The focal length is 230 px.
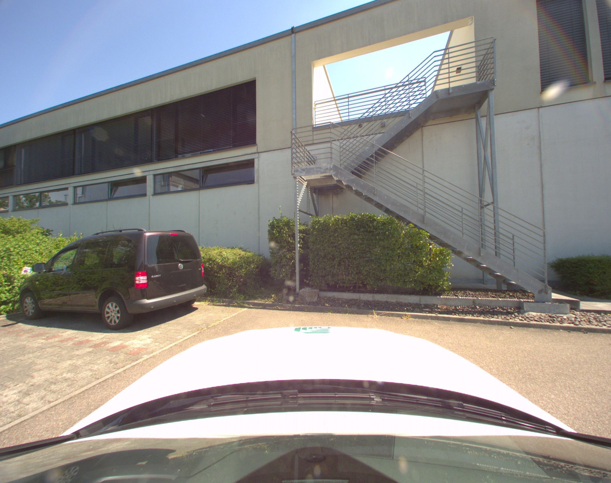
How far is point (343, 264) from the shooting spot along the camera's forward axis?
5.55 metres

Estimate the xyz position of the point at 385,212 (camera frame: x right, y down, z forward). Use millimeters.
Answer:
(2041, -748, 6202)

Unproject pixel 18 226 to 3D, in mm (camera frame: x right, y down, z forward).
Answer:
(-12782, -566, 10015)

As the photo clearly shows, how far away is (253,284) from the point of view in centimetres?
624

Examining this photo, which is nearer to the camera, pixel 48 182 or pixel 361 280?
pixel 361 280

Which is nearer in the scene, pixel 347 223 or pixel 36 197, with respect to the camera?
pixel 347 223

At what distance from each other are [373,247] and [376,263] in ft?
1.25

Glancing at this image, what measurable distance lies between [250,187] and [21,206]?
16.7 m

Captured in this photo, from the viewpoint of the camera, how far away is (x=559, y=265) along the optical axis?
18.6ft

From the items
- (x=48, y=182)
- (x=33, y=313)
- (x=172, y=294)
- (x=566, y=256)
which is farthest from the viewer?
(x=48, y=182)

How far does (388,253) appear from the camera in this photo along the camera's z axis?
514 centimetres

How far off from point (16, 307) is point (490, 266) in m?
10.8

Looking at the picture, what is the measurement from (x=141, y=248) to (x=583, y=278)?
30.4ft

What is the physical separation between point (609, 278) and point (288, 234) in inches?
279

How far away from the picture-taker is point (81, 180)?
1205cm

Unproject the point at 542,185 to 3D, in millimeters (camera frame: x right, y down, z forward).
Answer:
(6282, -1461, 6180)

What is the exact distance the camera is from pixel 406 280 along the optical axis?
16.9 ft

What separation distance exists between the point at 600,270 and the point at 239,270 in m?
8.33

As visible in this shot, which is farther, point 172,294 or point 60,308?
point 60,308

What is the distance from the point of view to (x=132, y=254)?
13.9 feet

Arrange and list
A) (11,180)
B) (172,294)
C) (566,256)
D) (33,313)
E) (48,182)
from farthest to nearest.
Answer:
(11,180), (48,182), (566,256), (33,313), (172,294)

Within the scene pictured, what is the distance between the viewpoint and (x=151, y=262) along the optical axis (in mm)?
4300

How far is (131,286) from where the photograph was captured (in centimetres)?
413
